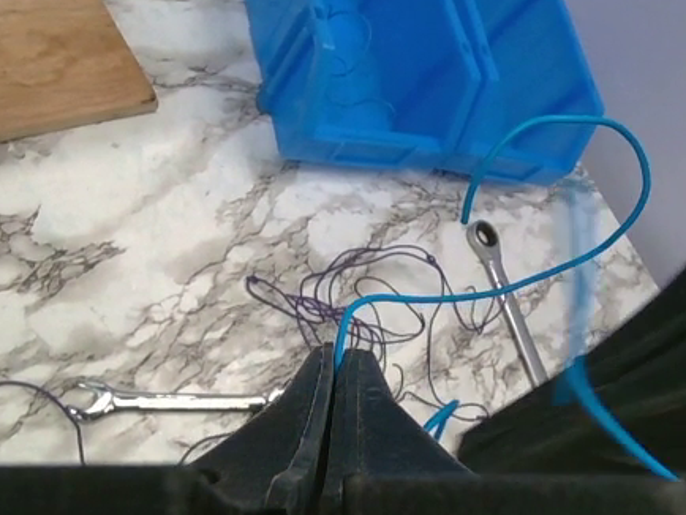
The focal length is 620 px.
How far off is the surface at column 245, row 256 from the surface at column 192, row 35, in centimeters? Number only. 20.2
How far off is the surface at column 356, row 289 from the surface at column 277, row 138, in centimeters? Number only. 14.0
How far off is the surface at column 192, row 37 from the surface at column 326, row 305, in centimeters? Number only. 25.2
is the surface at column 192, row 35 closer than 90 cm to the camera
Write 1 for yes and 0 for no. 1
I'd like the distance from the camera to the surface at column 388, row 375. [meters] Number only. 0.481
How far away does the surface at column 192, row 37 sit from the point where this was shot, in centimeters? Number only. 52.8
